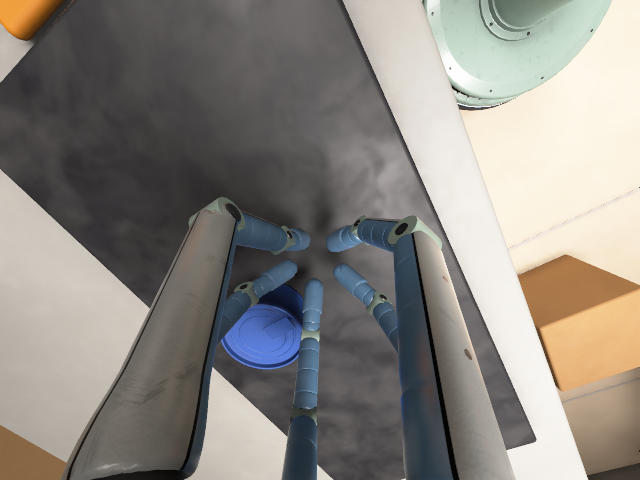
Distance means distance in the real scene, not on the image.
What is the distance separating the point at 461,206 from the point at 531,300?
1093mm

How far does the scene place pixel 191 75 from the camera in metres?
0.152

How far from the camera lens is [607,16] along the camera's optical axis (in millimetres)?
723

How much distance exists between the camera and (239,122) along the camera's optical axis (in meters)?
0.161

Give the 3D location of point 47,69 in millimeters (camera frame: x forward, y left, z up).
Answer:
(152, 183, 114)

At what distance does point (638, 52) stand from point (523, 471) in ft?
4.267

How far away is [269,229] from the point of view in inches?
4.15

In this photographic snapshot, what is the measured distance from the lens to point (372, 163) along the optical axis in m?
0.170

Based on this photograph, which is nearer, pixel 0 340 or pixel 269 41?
pixel 269 41

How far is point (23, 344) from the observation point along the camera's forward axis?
0.873 ft

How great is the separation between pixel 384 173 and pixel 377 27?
95mm

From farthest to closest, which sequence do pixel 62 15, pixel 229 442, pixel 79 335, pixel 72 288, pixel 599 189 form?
1. pixel 599 189
2. pixel 229 442
3. pixel 79 335
4. pixel 72 288
5. pixel 62 15

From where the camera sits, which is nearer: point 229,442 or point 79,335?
point 79,335

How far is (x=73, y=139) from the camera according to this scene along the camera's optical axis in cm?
16.8

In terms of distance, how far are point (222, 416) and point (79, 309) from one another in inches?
8.57

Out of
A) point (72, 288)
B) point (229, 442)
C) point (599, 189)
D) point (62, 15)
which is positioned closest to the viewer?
point (62, 15)

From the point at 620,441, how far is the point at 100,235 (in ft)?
9.549

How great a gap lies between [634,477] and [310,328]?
3.049 metres

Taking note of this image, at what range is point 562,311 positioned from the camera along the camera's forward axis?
84.4 centimetres

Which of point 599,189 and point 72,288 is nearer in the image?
point 72,288

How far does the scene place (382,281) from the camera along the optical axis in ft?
0.680

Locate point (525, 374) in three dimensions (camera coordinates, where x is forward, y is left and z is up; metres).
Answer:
(0.267, -0.243, -0.159)

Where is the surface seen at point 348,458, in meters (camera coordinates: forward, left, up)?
(0.312, -0.039, -0.301)
